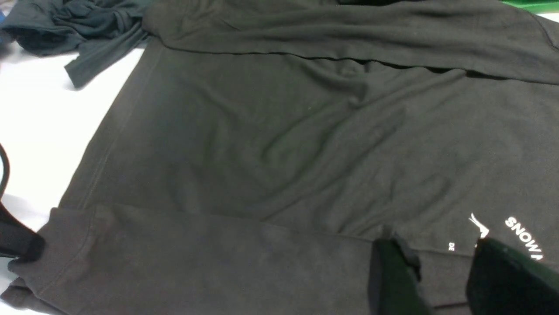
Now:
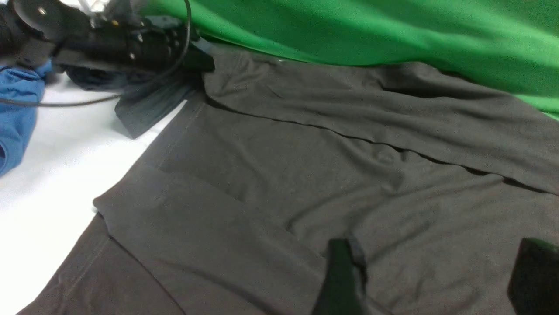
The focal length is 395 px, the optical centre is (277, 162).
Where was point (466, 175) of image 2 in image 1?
[428, 75]
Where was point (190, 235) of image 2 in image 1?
[169, 178]
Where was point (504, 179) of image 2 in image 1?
[466, 73]
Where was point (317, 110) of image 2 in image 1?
[276, 37]
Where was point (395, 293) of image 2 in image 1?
[370, 196]
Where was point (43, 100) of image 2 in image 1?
out of view
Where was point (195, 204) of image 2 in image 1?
[169, 148]
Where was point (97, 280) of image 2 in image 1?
[87, 234]
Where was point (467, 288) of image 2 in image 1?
[437, 180]
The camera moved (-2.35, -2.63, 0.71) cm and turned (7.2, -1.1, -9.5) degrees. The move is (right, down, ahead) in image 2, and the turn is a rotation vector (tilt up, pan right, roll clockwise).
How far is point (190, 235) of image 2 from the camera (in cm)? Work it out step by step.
Same point in image 1: (169, 178)
Lens distortion: small
With the camera's turn undone = (169, 178) rotated by (-7.2, 1.1, 9.5) degrees = (171, 210)
Parallax in y = 210 − 235 = -25 px
Pixels from centre = 210 − 162 = 48 px
Depth = (focal length × move down − pixels from centre × move ahead) ÷ parallax = (395 × (-2.63) − 48 × 0.71) ÷ (-25) = (-1038.85 − 34.08) ÷ (-25) = -1072.93 ÷ (-25) = 42.9 cm
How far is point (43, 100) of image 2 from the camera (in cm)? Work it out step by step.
Same point in image 1: out of view, so can't triangulate
Depth ≈ 57.2 cm
